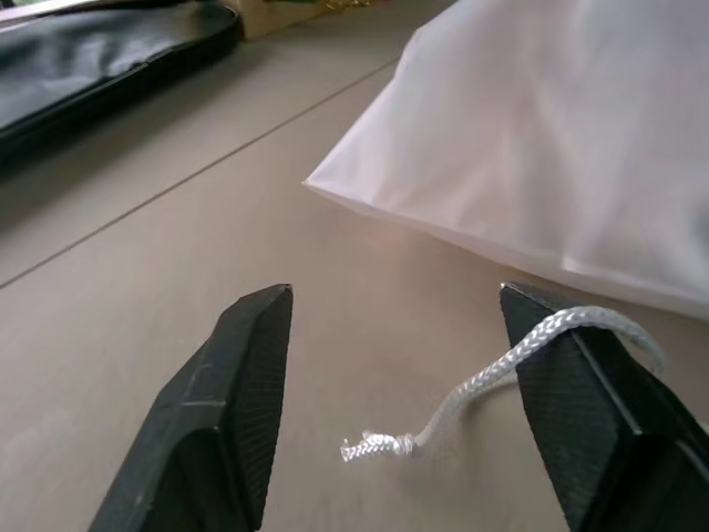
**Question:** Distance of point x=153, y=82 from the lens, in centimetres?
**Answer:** 30.8 cm

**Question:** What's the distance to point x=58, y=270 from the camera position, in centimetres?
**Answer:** 18.9 cm

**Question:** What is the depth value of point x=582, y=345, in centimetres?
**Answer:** 6.7 cm

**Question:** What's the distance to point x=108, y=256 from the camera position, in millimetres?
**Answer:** 195 mm

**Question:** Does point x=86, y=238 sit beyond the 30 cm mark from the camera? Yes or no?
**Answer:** no

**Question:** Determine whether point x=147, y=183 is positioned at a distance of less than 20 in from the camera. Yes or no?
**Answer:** yes

